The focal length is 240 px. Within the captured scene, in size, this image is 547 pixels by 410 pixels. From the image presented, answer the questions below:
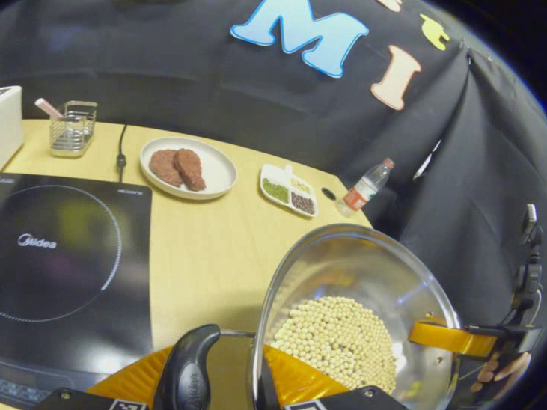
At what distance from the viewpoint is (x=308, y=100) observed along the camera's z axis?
68.6 centimetres

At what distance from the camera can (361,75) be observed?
2.168 feet

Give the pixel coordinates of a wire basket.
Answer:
(72, 127)

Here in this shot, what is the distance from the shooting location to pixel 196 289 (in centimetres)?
28.9

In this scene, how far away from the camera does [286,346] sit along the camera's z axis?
0.552ft

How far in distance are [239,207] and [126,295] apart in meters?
0.31

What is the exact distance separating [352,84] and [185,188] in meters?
0.67

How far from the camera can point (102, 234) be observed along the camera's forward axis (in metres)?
0.22

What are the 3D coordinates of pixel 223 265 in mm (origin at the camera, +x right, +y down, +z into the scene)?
(-74, 103, 344)

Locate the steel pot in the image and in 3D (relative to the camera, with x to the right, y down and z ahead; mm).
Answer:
(361, 265), at (99, 70, 241)

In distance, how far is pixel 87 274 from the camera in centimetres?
18.0

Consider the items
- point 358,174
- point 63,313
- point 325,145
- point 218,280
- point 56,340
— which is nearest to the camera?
point 56,340

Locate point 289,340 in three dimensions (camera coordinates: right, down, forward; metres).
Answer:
(0.020, 0.129, 0.176)

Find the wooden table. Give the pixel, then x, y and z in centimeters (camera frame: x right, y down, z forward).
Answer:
(204, 250), at (-10.4, 7.8, 34.8)

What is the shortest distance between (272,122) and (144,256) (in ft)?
1.99

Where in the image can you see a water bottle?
(365,186)

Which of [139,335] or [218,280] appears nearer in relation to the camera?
[139,335]

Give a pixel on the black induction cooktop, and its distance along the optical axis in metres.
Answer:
(41, 274), 0.144 metres

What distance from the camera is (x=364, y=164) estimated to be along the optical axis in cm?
96.9

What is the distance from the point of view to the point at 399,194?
0.99m

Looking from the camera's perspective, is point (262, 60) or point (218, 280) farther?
point (262, 60)

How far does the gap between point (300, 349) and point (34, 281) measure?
0.27 meters
